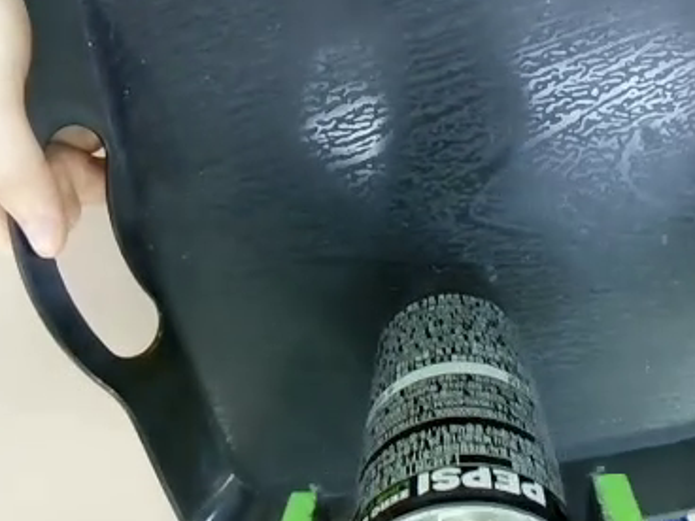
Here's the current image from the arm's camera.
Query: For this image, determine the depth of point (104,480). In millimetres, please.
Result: 511
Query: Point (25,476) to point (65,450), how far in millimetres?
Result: 60
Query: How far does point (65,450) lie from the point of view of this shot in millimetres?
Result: 505
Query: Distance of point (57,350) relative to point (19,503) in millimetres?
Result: 176
